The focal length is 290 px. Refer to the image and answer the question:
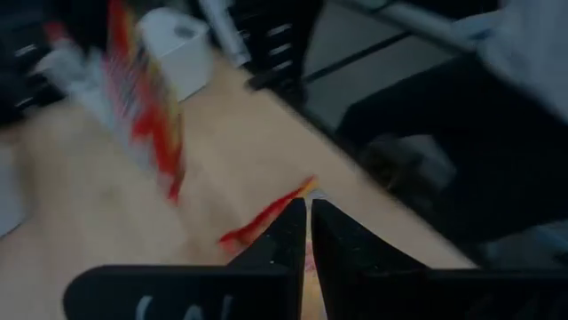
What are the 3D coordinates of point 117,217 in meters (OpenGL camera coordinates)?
(-0.186, -0.060, -0.315)

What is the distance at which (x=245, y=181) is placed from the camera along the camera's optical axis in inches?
13.30

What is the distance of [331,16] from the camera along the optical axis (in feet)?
7.844

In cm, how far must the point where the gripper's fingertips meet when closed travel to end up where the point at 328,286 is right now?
3.2

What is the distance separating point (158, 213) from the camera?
0.316 meters

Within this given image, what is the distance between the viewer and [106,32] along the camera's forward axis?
0.619 ft

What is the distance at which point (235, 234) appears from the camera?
269mm

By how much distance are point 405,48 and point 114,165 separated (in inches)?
83.35

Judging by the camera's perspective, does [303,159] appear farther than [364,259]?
Yes

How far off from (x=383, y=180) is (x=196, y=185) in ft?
0.699

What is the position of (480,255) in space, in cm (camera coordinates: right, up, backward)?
(18.4, -8.8, -26.9)

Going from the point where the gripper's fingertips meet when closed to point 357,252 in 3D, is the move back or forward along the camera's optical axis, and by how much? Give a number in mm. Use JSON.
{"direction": "back", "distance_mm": 44}

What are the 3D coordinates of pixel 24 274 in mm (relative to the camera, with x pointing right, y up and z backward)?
(-256, -109, -279)

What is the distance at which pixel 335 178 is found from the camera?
0.336 meters

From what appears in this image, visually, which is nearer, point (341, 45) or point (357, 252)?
point (357, 252)

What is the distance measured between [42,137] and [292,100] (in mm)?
365

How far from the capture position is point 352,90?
1732 mm

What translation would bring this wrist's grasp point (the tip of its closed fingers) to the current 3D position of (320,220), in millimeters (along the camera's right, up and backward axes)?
(1, 1, 21)

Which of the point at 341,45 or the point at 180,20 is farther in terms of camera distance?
the point at 341,45

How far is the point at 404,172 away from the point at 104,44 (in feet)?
0.895

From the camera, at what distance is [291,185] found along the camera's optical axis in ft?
1.089

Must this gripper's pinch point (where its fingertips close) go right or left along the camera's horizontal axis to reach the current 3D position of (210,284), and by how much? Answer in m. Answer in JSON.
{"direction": "left", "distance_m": 0.019}

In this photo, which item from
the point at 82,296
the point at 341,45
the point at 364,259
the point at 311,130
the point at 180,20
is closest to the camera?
the point at 82,296

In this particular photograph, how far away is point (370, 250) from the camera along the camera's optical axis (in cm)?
6.6

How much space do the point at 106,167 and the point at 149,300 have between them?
0.391 m

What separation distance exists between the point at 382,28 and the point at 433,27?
373 millimetres

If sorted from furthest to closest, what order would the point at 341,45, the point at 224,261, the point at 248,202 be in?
the point at 341,45
the point at 248,202
the point at 224,261
